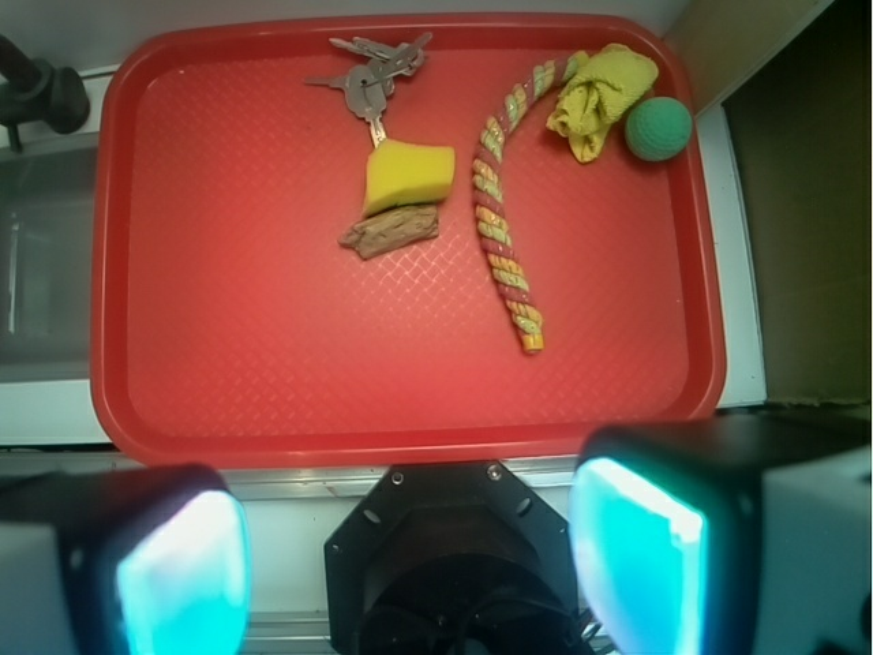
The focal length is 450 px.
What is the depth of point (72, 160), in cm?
31.4
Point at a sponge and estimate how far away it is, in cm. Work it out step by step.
Location: (405, 173)
Edge pixels: (365, 176), (452, 183)
Apparent size = sqrt((452 - 365)**2 + (183 - 176)**2) = 87 px
True size ~ 5.5 cm
Distance from the camera = focal length * true size / apparent size = 450 * 5.5 / 87 = 28.4 cm
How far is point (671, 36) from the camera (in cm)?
31.5
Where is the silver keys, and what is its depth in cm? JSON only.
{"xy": [371, 77], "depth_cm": 31.0}
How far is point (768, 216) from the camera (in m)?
0.298
